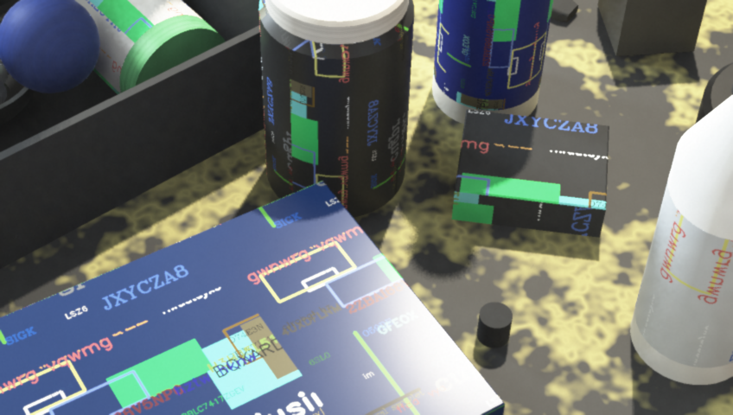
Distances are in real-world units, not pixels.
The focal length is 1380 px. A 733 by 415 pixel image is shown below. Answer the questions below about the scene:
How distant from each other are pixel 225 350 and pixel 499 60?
0.854 ft

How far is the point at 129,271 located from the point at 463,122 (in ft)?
0.84

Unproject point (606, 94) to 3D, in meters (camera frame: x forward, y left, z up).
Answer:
(0.857, -0.149, 0.070)

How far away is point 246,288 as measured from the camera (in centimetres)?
66.0

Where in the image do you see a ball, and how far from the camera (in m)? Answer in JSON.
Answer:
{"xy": [48, 44], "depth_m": 0.758}

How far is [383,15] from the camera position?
2.235ft

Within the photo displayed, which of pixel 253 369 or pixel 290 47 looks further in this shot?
pixel 290 47

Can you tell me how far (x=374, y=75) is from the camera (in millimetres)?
701

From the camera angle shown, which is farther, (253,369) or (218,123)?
(218,123)

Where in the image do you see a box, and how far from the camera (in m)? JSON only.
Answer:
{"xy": [532, 173], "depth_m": 0.775}

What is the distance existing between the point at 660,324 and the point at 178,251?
242 millimetres

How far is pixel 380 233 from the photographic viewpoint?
30.50 inches

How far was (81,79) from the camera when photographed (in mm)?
782

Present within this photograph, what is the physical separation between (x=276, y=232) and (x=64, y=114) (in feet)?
0.69

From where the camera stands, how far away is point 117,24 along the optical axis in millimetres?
794

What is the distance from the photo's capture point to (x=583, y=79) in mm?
866

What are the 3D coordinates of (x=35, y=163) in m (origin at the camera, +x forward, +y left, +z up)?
(0.720, 0.173, 0.023)

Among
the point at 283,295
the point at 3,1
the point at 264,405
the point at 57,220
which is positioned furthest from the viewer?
the point at 3,1

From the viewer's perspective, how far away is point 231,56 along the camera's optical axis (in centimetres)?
77.1
